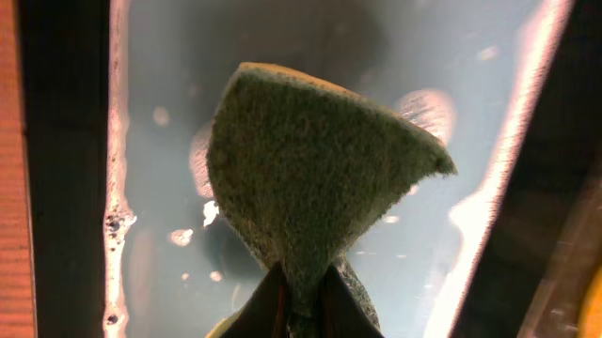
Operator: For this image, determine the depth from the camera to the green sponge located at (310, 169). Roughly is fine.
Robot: 3 in
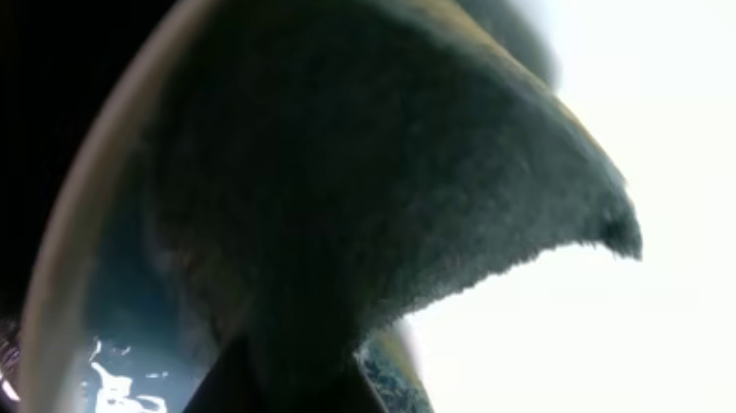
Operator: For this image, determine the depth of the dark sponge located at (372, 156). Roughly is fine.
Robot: 3 in
